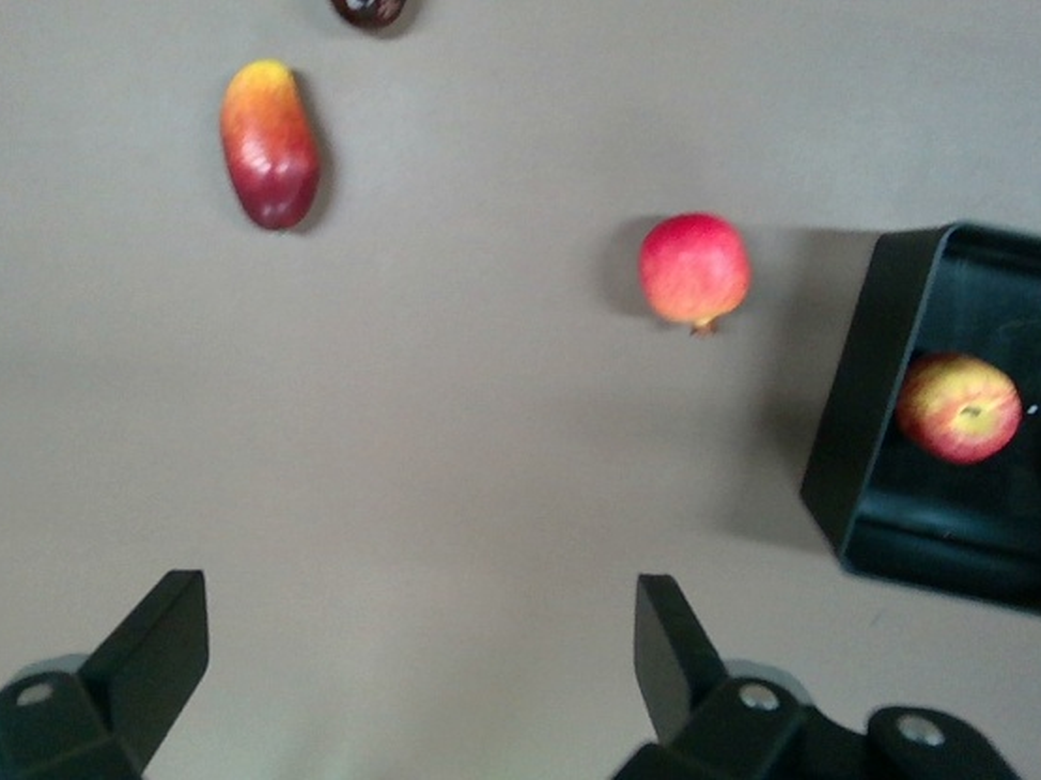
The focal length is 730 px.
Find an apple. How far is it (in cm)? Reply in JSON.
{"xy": [959, 410], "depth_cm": 49.5}
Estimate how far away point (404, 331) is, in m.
0.58
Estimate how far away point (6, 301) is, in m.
0.61
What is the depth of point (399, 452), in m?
0.60
